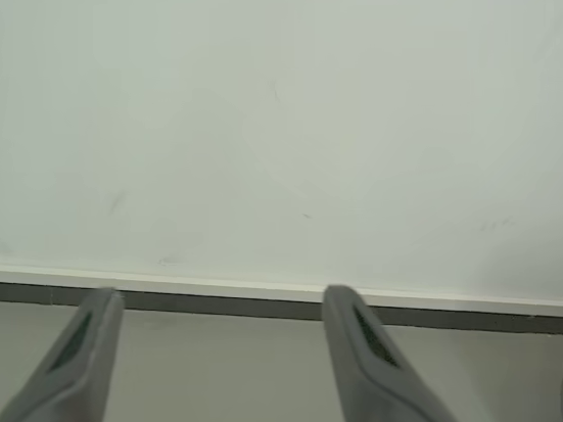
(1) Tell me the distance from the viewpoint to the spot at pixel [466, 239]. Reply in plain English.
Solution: The spot at pixel [466, 239] appears at a camera distance of 0.813 meters.
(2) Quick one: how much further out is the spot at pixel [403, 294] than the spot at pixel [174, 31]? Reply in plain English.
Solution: The additional distance from the camera to the spot at pixel [403, 294], beyond the spot at pixel [174, 31], is 0.253 meters.
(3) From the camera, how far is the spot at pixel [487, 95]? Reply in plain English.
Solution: The spot at pixel [487, 95] is at a depth of 0.697 meters.
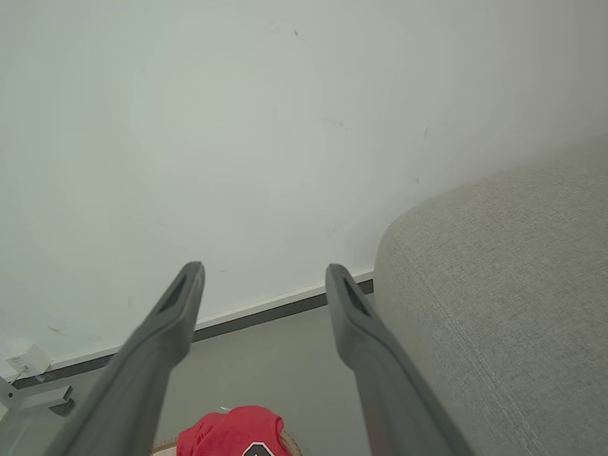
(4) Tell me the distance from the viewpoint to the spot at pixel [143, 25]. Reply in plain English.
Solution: The spot at pixel [143, 25] appears at a camera distance of 0.513 meters.
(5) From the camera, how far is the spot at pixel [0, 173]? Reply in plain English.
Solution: The spot at pixel [0, 173] is at a depth of 0.590 meters.
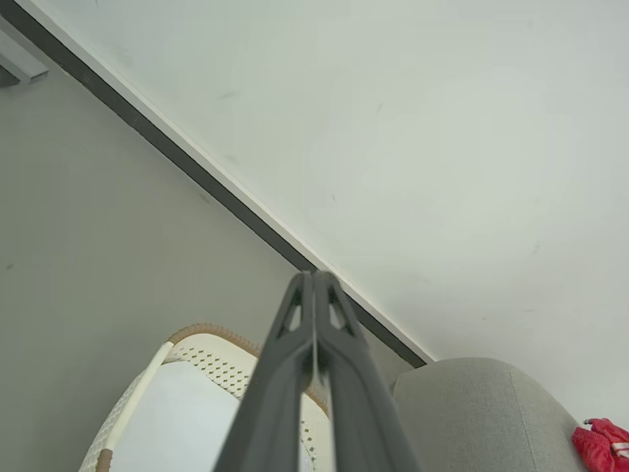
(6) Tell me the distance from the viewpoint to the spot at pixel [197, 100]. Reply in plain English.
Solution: The spot at pixel [197, 100] appears at a camera distance of 0.669 meters.
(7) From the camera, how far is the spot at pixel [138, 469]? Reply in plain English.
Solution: The spot at pixel [138, 469] is at a depth of 0.378 meters.
